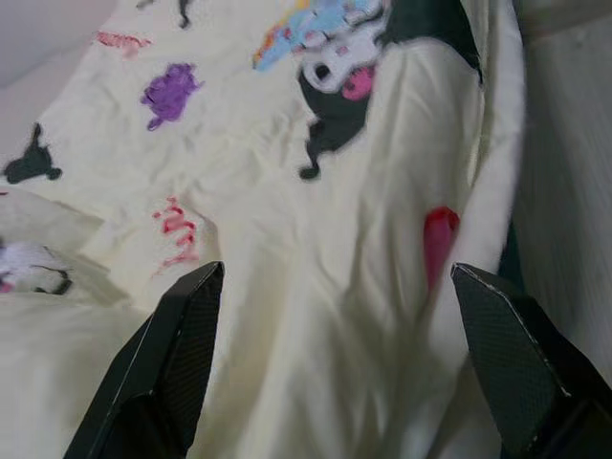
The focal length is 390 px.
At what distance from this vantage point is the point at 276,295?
21.4cm

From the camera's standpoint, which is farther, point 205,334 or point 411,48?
point 411,48

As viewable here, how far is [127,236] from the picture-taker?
0.364 m

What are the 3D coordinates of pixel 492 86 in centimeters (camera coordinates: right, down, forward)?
(13.7, -10.1, 28.1)

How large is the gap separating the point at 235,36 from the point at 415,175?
403mm

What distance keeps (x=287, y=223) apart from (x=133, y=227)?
0.595 feet

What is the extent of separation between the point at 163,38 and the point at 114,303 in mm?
493

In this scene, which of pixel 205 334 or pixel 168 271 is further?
pixel 168 271

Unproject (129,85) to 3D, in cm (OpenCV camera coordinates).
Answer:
(-25.5, -21.2, 59.0)

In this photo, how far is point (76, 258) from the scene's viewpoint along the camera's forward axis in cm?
34.5

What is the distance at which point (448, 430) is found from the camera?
0.670 ft

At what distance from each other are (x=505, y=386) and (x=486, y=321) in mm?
15

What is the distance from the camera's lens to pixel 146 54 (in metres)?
0.624

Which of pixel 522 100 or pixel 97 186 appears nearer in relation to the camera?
pixel 522 100

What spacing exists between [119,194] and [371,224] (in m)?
0.337

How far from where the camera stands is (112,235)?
0.377 meters

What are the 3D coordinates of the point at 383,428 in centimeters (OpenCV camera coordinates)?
(3.5, 8.6, 16.9)

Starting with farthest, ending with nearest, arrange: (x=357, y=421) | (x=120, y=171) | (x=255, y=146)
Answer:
(x=120, y=171) → (x=255, y=146) → (x=357, y=421)

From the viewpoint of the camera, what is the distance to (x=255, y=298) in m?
0.217

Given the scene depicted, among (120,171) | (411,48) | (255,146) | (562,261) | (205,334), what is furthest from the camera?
(562,261)

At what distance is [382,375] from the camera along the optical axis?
171 mm

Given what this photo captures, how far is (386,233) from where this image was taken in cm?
19.6

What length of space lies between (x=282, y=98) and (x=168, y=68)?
0.881 ft
